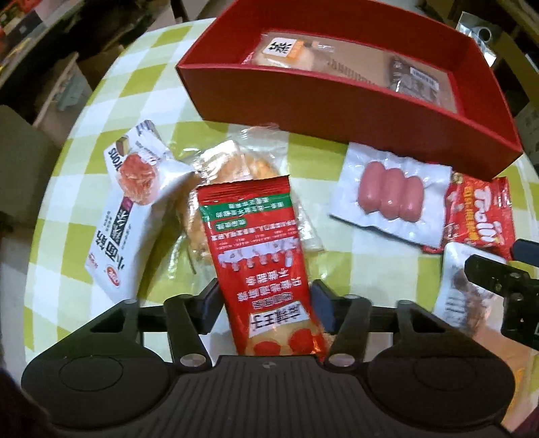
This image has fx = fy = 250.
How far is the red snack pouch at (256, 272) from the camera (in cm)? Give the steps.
Physical size: about 5.3 cm
Opposite edges: (218, 282), (304, 261)
Apparent size = sqrt((304 - 218)^2 + (282 - 261)^2) = 89 px
Distance from the camera = focal length * physical size / apparent size = 250 * 5.3 / 89 = 14.9 cm
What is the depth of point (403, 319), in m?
0.078
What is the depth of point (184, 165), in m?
0.152
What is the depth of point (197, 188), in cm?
14.5
